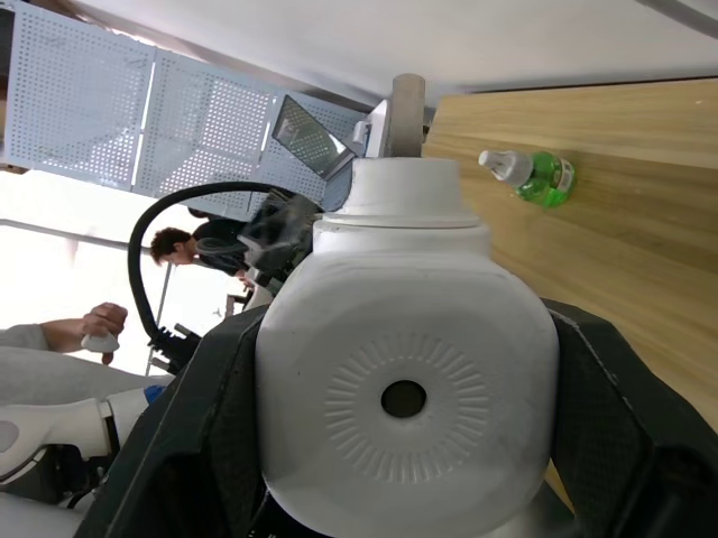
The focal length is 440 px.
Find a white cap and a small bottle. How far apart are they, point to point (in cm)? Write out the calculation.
White cap: at (512, 167), depth: about 36.1 cm
Small bottle: at (542, 176), depth: about 36.5 cm
Difference across the image: about 2.8 cm
Depth difference = 36.5 - 36.1 = 0.4 cm
Straight-line distance = sqrt(difference across the image^2 + depth difference^2) = sqrt(2.8^2 + 0.4^2) = 2.8 cm
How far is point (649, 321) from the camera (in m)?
0.269
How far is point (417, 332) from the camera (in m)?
0.075
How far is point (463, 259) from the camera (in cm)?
7.8
